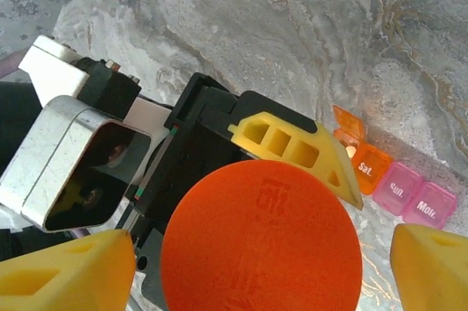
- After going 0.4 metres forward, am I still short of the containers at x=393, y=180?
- No
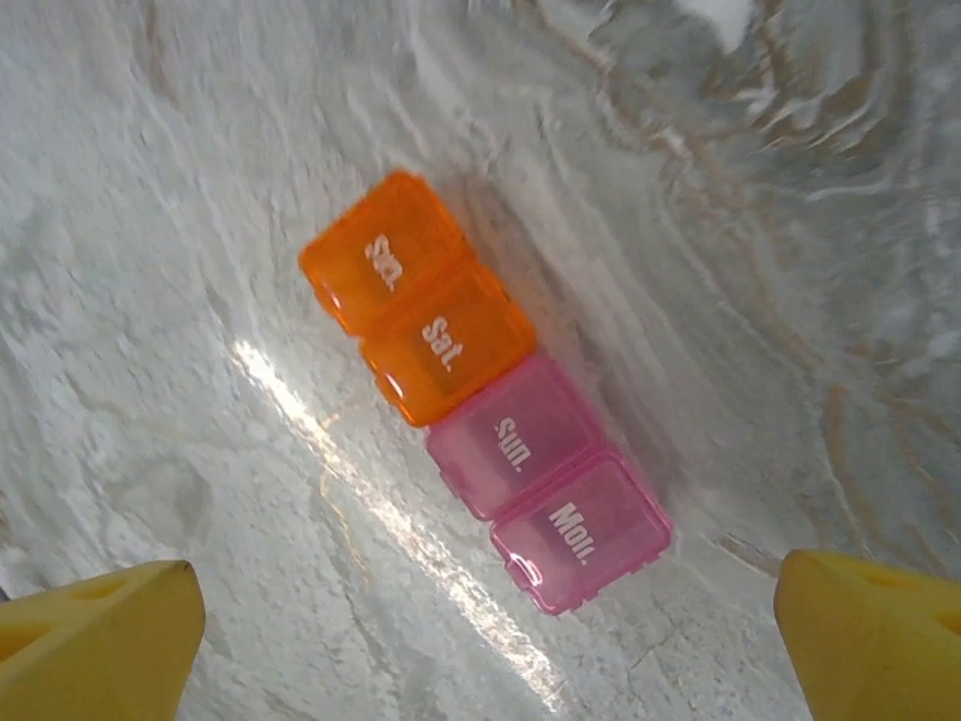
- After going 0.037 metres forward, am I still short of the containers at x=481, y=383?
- Yes
